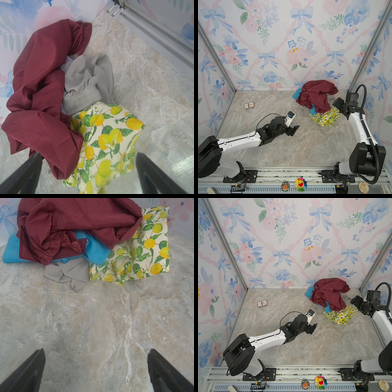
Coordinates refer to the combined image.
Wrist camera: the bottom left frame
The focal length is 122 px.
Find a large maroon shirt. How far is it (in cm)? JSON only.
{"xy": [75, 211], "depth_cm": 26.7}
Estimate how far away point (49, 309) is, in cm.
28.8
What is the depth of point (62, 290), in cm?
31.7
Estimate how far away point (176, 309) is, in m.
0.29
